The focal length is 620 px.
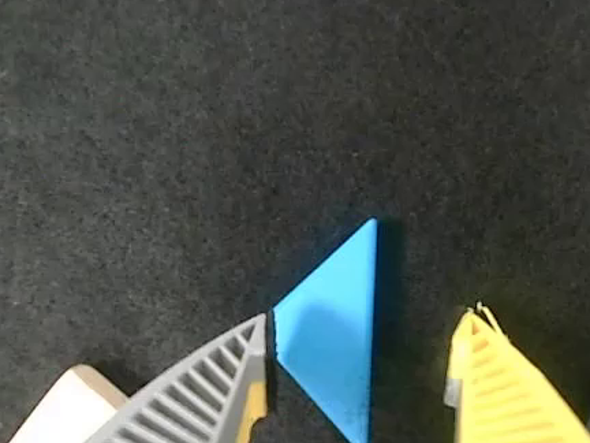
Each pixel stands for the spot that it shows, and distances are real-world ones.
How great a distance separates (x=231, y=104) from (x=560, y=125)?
7.1 centimetres

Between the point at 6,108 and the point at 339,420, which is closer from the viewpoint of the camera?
the point at 339,420

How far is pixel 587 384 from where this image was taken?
0.127 meters

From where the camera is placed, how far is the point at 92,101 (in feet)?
0.468

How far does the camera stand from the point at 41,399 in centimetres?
13.9

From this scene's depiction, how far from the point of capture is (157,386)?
0.101 m

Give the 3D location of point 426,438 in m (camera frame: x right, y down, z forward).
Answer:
(0.028, 0.046, 0.129)

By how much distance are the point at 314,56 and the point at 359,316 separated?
5.8 centimetres

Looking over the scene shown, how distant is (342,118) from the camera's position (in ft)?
0.447

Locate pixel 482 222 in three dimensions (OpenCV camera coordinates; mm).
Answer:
(40, 0, 131)

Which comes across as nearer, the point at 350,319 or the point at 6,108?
the point at 350,319

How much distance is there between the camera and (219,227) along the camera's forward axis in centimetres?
13.8

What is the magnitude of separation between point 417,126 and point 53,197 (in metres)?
0.083

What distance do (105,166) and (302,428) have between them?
7.3cm

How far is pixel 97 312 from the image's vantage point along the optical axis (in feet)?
0.457

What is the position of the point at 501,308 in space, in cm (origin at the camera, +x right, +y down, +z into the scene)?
(4.4, 1.8, 13.0)

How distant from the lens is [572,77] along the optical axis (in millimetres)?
131

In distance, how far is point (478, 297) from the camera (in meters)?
0.130

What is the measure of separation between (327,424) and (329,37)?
0.276 ft
